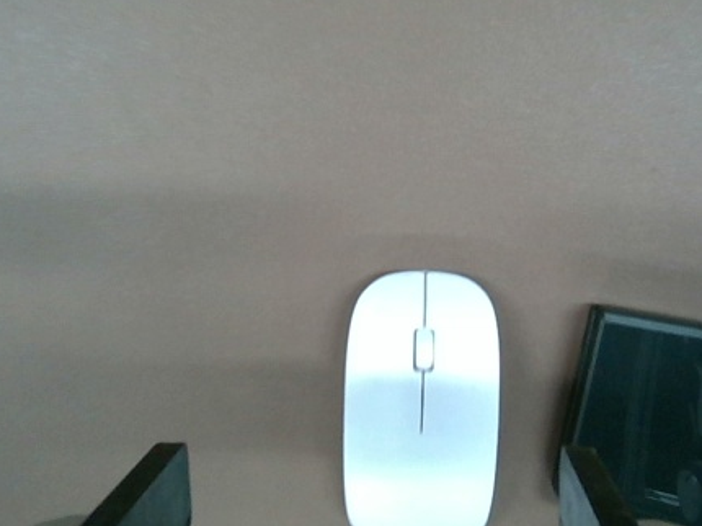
(1) At which pixel can you see a white mouse, and how far away, in centimeters? If it isn't there, say None.
Solution: (x=422, y=410), 22.7 centimetres
